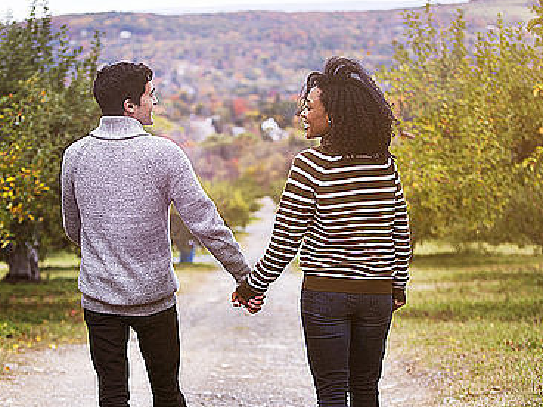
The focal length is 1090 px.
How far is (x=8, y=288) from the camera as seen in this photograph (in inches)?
988

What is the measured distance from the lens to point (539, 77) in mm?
18294

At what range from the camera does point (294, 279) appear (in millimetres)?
28680

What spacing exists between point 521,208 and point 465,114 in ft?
16.0

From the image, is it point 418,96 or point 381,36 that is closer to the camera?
point 418,96

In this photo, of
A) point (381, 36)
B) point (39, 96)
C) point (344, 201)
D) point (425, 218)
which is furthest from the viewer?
point (381, 36)

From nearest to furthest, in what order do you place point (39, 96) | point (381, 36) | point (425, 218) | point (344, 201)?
point (344, 201) → point (39, 96) → point (425, 218) → point (381, 36)

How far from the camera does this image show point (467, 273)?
3002 centimetres

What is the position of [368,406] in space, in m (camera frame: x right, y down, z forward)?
(0.47, 1.00, 5.37)

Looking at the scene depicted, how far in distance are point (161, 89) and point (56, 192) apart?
195 ft

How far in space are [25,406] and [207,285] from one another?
18.0m

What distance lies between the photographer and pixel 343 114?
16.9 feet

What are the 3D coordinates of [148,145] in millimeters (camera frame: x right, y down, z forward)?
(-574, -272, 5051)

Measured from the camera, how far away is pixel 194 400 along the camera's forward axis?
9458 millimetres

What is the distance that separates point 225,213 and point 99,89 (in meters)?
34.0

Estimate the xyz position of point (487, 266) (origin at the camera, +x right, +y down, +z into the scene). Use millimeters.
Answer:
(6498, 1892, 33159)

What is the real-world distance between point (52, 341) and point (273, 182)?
142 feet

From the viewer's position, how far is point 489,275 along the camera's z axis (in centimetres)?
2882

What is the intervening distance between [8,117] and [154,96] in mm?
12310

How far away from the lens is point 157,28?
72.8 metres

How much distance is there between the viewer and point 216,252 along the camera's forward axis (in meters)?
5.13

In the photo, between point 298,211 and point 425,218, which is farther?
point 425,218

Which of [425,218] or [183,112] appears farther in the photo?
[183,112]
